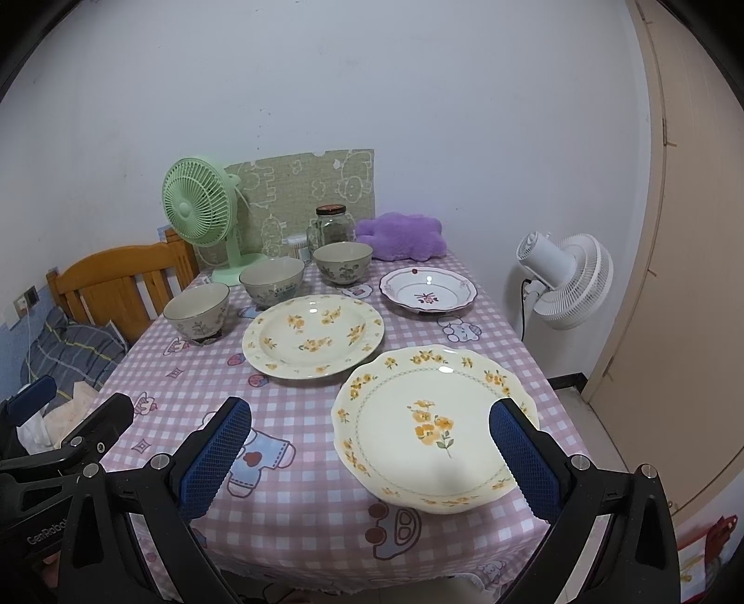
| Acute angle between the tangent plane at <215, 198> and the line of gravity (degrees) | 4° |
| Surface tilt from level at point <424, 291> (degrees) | 4° |
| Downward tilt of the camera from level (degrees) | 29° |
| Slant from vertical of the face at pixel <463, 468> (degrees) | 83° |
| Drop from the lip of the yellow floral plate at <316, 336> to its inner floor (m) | 0.028 m |
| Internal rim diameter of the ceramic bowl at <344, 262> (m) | 0.113 m |
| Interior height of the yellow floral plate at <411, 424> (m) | 0.029 m |
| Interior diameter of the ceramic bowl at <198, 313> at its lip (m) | 0.115 m |
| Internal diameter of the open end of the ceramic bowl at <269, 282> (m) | 0.116 m |
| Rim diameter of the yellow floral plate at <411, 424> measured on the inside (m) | 0.197 m |
